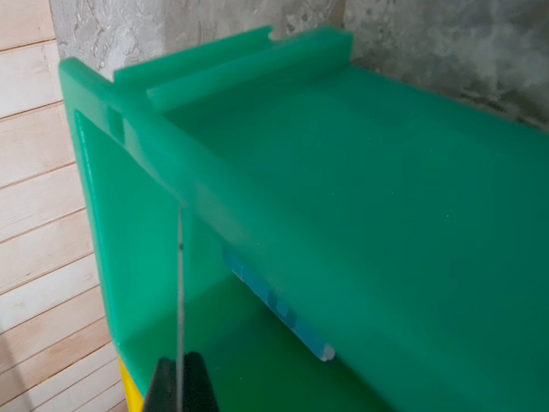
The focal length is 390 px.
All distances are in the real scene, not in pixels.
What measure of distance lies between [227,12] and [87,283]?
0.501m

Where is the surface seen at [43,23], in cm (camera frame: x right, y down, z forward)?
(-22.4, -16.7, 32.1)

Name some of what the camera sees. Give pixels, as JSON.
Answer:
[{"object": "green bin", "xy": [424, 236]}, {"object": "credit card", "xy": [180, 315]}]

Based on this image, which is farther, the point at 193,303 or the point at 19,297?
the point at 19,297

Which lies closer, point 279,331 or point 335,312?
point 335,312

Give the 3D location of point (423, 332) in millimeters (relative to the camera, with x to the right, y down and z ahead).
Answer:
(13, 11, 43)

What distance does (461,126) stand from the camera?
3.87 inches

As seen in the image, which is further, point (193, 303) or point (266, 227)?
point (193, 303)

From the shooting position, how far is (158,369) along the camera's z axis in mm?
87

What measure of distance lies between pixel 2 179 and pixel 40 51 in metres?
0.143

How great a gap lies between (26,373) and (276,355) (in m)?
0.566

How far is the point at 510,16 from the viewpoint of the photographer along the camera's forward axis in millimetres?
95

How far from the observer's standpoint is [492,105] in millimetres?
105

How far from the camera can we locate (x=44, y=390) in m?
0.586

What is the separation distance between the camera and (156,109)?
70 millimetres

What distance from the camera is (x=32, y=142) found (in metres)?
0.372

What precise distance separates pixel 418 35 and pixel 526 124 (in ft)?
0.100

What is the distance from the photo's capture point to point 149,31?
193 millimetres
